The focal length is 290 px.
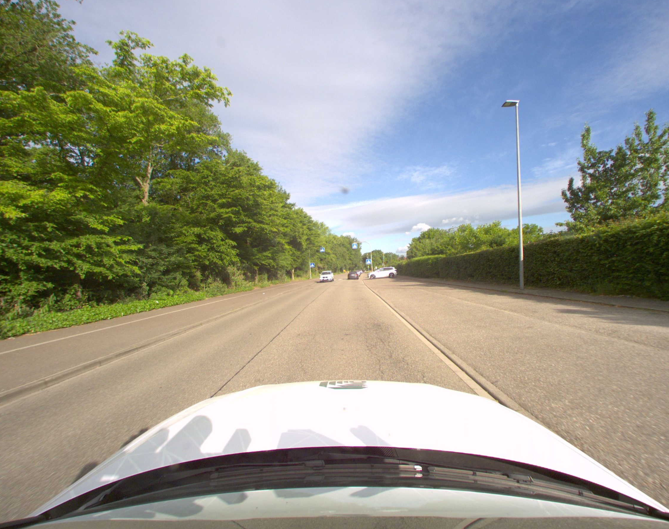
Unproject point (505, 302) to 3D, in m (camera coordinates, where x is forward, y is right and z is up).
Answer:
(9.55, 5.76, -1.28)

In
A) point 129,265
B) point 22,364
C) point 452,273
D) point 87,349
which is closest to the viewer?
point 22,364

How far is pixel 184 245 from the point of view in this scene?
18.7 metres

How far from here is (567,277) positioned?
11312 millimetres

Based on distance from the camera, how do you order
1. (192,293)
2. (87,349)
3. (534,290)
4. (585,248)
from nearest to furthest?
(87,349) → (585,248) → (534,290) → (192,293)

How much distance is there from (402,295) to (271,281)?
24.3 meters

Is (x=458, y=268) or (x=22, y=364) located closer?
(x=22, y=364)

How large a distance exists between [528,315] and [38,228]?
14.9 metres

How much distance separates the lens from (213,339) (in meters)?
6.90

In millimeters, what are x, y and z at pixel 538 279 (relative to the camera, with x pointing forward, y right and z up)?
(13187, 9475, -700)

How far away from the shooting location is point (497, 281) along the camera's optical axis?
16745 mm

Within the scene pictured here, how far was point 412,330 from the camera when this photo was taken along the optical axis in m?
6.81

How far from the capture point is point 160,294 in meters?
14.1

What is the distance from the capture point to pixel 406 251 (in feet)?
183

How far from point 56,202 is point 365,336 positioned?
1078 centimetres

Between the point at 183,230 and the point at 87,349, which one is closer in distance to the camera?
the point at 87,349

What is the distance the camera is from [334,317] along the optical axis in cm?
905

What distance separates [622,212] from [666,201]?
1.18m

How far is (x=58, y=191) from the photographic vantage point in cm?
988

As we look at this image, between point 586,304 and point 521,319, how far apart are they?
109 inches

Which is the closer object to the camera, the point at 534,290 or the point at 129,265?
the point at 534,290

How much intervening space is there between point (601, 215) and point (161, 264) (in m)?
21.5

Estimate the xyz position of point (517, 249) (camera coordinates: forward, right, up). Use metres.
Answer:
(14.40, 9.26, 0.73)
